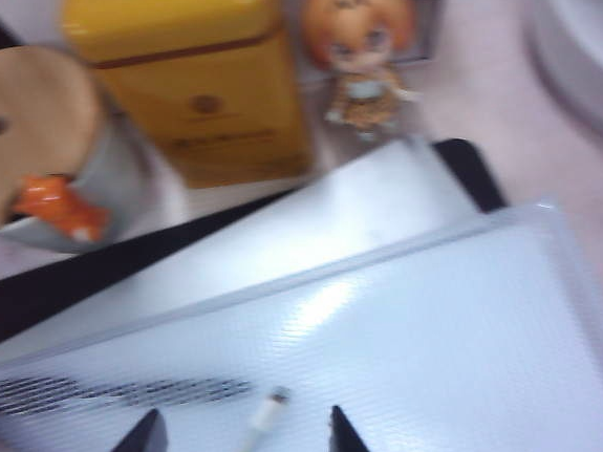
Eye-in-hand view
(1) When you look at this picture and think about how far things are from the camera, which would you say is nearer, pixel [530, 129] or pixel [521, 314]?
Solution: Pixel [521, 314]
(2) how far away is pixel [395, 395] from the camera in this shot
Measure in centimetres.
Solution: ~21.6 cm
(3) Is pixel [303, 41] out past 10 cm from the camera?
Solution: Yes
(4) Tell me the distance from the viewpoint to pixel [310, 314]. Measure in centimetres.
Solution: ~23.2 cm
